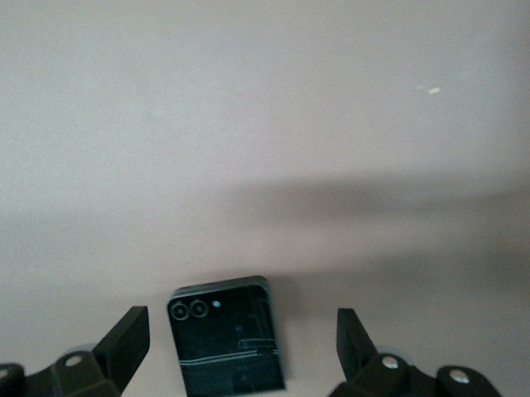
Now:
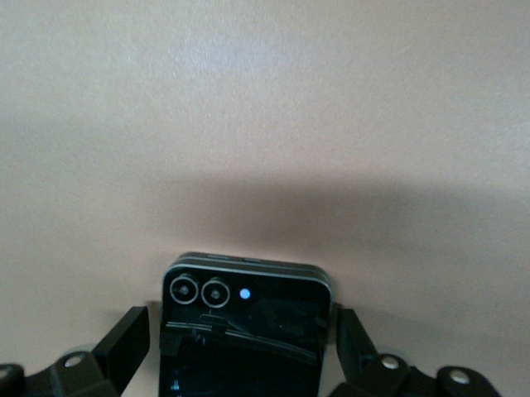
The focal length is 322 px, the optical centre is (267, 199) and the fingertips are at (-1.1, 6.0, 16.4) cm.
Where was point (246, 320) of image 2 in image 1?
[222, 319]
